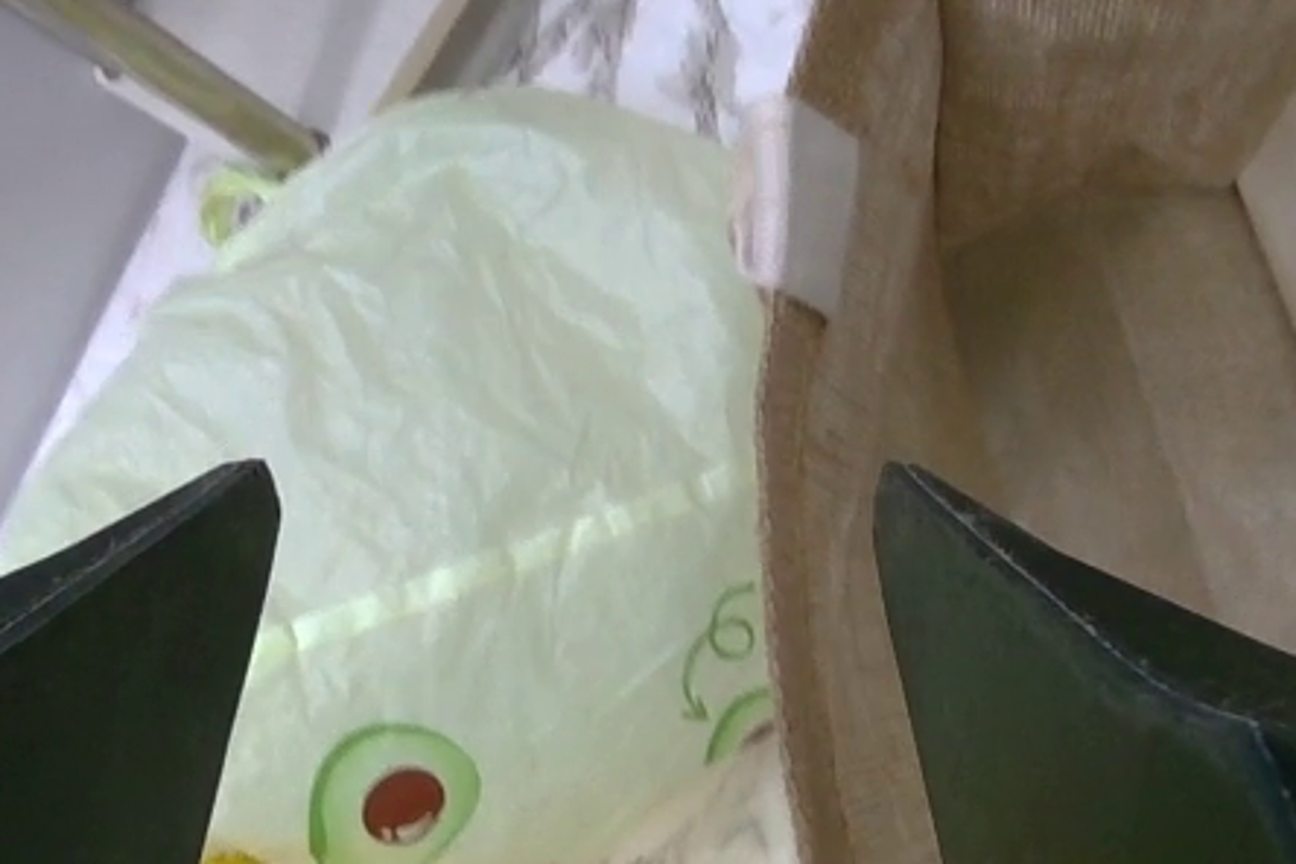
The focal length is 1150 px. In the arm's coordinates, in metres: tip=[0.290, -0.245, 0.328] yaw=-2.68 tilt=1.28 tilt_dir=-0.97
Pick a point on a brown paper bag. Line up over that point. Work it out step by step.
Brown paper bag: at (1180, 86)
Spot straight below the gripper: (957, 685)
Gap right in the image ≈ 0.097 m
Gap up in the image ≈ 0.135 m
Image right, in the arm's axes = (cos(yaw), sin(yaw)) = (cos(-2.68), sin(-2.68)) = (-0.895, -0.445)
Image up, in the arm's axes = (-sin(yaw), cos(yaw)) = (0.445, -0.895)
Move = gap right * image right + gap up * image up = 0.097 * (-0.895, -0.445) + 0.135 * (0.445, -0.895) = (-0.027, -0.164) m
Goal = tip + move = (0.290, -0.245) + (-0.027, -0.164) = (0.263, -0.409) m
Distance to move = sqrt((-0.027)^2 + (-0.164)^2) = 0.166 m
Lined up already (within 0.02 m)? 0.166 >= 0.02, so no
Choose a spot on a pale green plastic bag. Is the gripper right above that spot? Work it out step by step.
Pale green plastic bag: at (480, 334)
Spot straight below the gripper: (957, 685)
Gap right in the image ≈ -0.116 m
Gap up in the image ≈ 0.104 m
Image right, in the arm's axes = (cos(yaw), sin(yaw)) = (cos(-2.68), sin(-2.68)) = (-0.895, -0.445)
Image up, in the arm's axes = (-sin(yaw), cos(yaw)) = (0.445, -0.895)
Move = gap right * image right + gap up * image up = -0.116 * (-0.895, -0.445) + 0.104 * (0.445, -0.895) = (0.150, -0.041) m
Goal = tip + move = (0.290, -0.245) + (0.150, -0.041) = (0.440, -0.286) m
Distance to move = sqrt(0.150^2 + (-0.041)^2) = 0.156 m
Lined up (within 0.02 m)? 0.156 >= 0.02, so no
